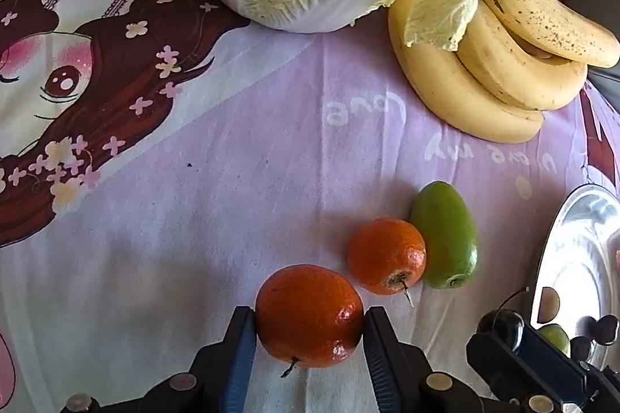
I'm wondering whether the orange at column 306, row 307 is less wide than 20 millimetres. No.
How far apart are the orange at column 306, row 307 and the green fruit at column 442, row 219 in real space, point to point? I'd say 97 millimetres.
